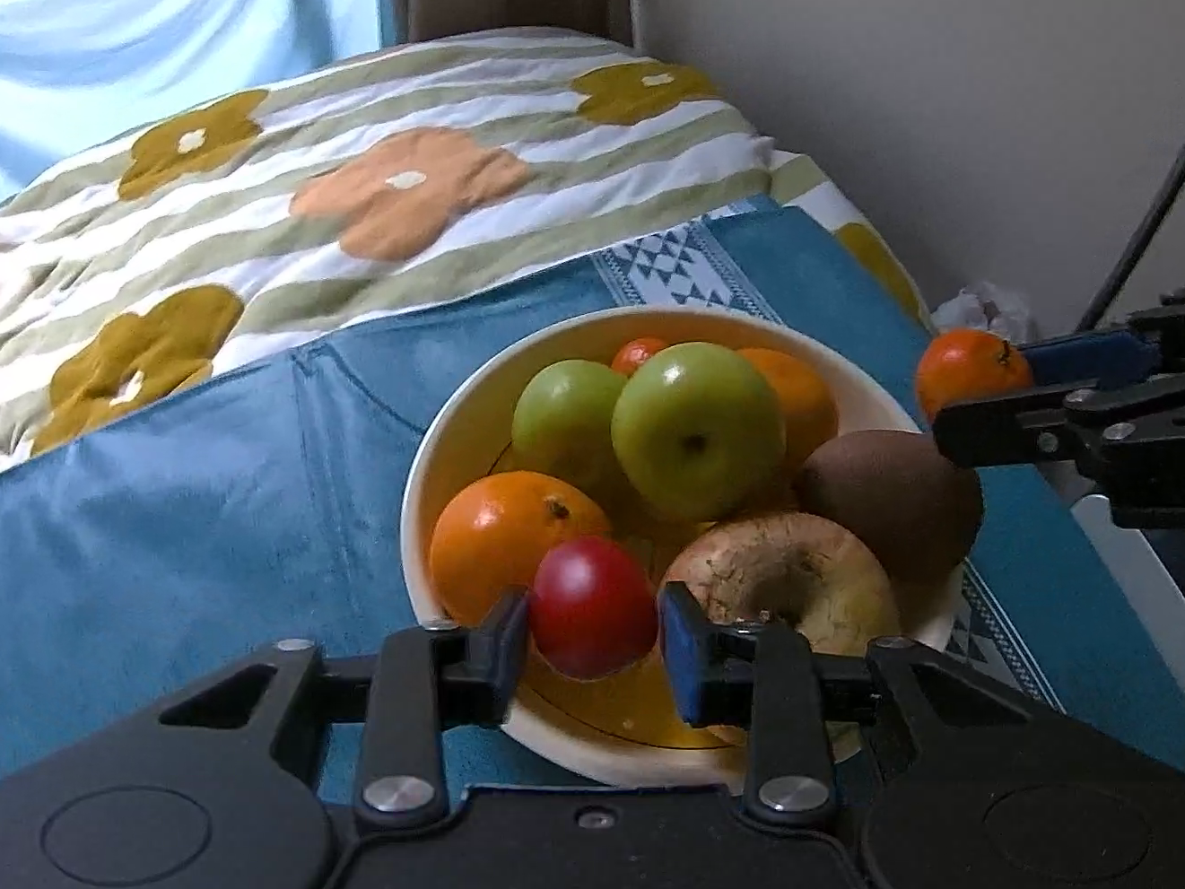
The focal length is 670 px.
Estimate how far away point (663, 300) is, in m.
0.348
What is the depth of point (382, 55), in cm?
100.0
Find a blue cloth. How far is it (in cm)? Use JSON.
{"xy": [159, 528], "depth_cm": 25.4}
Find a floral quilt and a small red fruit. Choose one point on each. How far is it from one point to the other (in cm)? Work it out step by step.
Floral quilt: pixel (394, 186), depth ≈ 75.0 cm
Small red fruit: pixel (591, 604), depth ≈ 14.0 cm
Difference in the image plane ≈ 43.4 cm
Depth difference = 75.0 − 14.0 = 61.0 cm
Total distance = √(difference in the image plane² + depth difference²) = √(43.4² + 61.0²) = 74.9 cm
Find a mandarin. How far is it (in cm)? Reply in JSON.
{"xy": [967, 365], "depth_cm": 16.2}
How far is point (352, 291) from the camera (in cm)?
65.3
